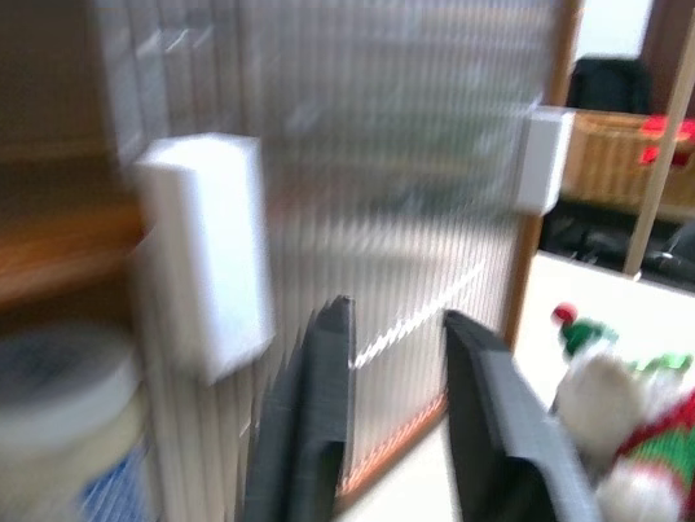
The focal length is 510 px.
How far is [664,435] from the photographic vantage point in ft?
0.72

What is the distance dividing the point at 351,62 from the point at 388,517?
219mm

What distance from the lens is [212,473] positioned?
0.563ft

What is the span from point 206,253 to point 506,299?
26.0cm

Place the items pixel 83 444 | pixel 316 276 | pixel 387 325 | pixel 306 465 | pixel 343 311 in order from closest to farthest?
pixel 306 465 → pixel 343 311 → pixel 83 444 → pixel 316 276 → pixel 387 325

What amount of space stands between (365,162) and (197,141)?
74 millimetres

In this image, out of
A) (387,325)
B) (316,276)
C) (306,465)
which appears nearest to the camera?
(306,465)

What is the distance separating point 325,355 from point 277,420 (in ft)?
0.05

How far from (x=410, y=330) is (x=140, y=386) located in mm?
141

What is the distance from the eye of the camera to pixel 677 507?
19.7 cm

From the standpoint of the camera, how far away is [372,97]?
0.18 m

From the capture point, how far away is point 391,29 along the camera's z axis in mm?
185

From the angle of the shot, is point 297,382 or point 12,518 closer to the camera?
point 297,382

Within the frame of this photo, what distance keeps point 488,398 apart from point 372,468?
0.677 feet

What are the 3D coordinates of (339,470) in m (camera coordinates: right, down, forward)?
(-0.001, 0.030, 0.071)

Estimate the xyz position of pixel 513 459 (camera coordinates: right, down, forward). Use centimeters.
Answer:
(2.4, 2.9, 7.2)

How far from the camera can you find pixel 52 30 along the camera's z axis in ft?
0.38

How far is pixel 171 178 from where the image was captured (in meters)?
0.12

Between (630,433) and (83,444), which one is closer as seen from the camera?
(83,444)

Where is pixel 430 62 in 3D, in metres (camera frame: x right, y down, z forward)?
(0.033, -0.080, 0.207)

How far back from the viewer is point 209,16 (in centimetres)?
13.0

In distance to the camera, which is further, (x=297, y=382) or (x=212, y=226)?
(x=212, y=226)

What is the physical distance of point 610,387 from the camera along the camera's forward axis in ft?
0.76
